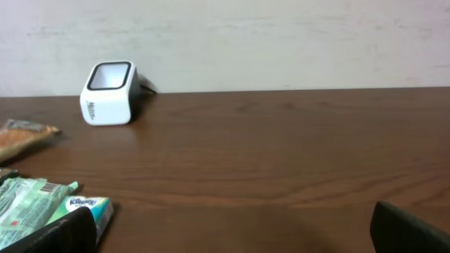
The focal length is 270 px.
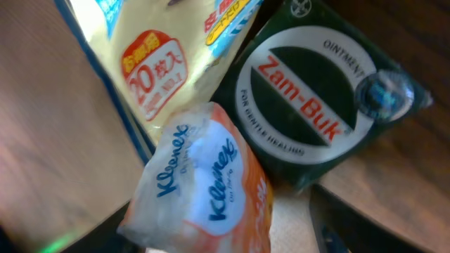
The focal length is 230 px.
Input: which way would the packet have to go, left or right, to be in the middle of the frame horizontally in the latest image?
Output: Left
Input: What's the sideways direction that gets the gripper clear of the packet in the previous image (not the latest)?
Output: Right
